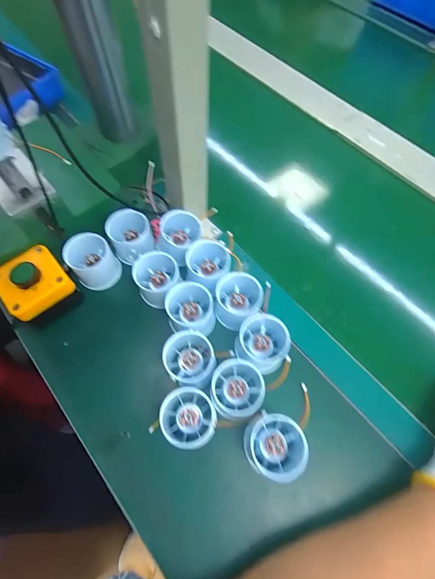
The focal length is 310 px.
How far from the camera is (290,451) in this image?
310mm

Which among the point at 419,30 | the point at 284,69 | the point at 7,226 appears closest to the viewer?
the point at 7,226

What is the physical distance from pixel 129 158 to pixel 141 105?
0.247 ft

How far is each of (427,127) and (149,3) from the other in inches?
36.54

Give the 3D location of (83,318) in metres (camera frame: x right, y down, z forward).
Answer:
(-0.165, 0.036, 0.380)

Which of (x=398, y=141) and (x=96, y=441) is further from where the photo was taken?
(x=398, y=141)

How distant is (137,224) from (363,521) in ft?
1.274

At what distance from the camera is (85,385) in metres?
0.354

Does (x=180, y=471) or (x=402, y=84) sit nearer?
(x=180, y=471)

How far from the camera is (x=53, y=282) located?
1.118 ft

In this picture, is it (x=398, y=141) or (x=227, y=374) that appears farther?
(x=398, y=141)

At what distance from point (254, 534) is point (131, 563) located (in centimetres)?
32.8

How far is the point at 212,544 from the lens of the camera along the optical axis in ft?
0.982

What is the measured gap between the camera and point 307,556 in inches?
10.12

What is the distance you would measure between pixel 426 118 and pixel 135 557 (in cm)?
118.9

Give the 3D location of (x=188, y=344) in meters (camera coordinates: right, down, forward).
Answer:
(-0.033, 0.063, 0.352)

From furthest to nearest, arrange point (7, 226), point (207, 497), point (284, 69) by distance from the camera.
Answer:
point (284, 69)
point (7, 226)
point (207, 497)

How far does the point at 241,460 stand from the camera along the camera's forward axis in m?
0.336

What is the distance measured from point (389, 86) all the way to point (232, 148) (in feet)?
1.488

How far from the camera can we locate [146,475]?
332 mm

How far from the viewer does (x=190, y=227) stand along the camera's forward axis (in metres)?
0.413

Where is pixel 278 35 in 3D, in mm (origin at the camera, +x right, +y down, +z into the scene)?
(185, -776, 937)

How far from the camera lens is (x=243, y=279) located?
14.90 inches
